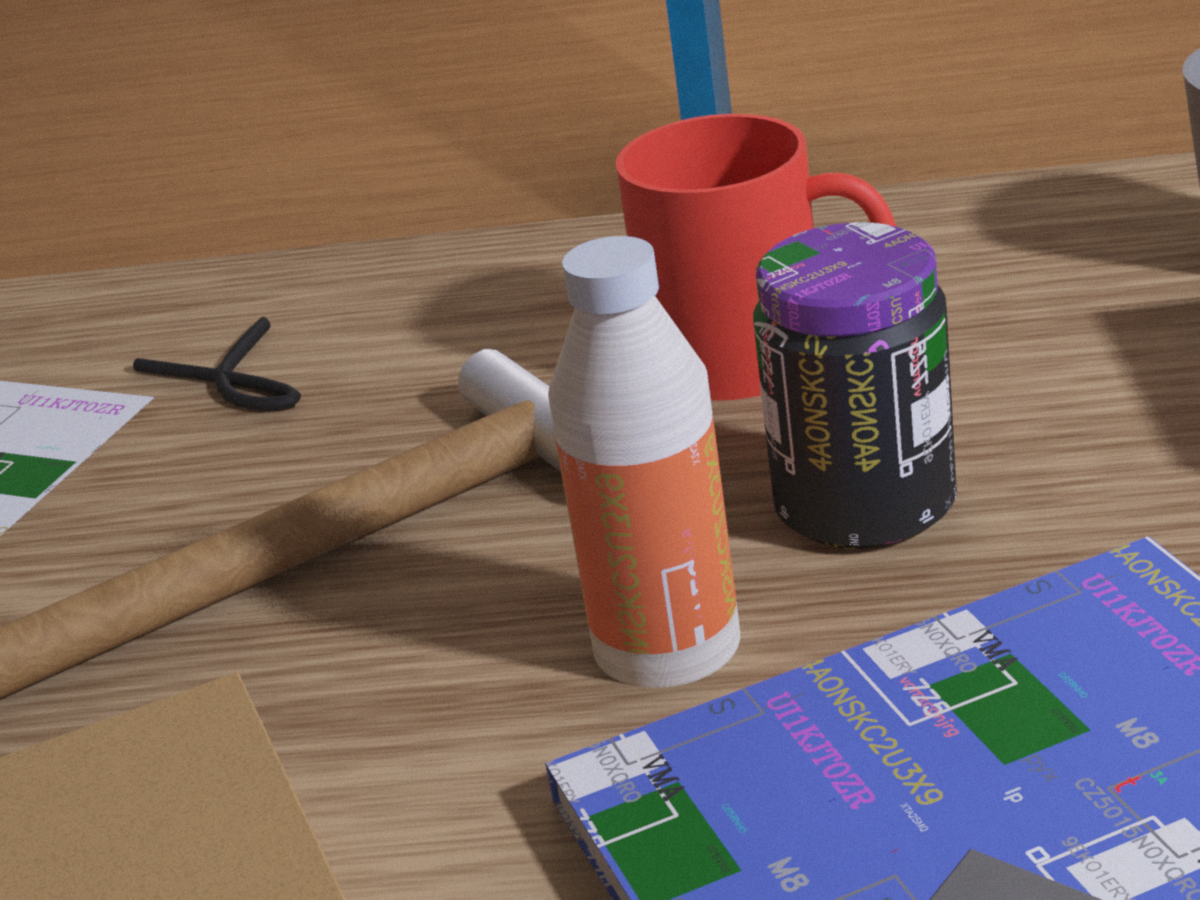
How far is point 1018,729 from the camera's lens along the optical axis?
0.634 meters

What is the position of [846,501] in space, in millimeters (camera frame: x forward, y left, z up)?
(743, -92, -19)

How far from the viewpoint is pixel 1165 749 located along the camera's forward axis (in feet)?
2.021

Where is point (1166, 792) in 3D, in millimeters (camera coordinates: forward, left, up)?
(600, -171, -104)

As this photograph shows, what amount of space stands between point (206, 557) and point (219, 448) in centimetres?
12.9

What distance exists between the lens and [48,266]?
2.793 metres

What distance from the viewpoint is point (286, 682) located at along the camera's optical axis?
739mm

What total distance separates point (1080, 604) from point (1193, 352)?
211 millimetres

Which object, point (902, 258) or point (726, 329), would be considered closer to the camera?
point (902, 258)

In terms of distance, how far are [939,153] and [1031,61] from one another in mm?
338

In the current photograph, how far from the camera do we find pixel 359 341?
3.177 ft

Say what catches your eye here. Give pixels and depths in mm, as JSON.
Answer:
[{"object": "bottle", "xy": [641, 475], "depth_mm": 659}, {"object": "mug", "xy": [724, 225], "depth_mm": 827}]

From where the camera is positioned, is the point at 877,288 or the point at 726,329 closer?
the point at 877,288

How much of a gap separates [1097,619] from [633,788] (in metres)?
0.171

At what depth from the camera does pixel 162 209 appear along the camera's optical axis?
9.555 feet

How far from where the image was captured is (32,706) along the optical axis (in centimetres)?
74.9

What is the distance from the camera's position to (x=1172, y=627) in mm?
666

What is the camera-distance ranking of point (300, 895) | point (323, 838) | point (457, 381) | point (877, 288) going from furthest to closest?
point (457, 381) → point (877, 288) → point (323, 838) → point (300, 895)
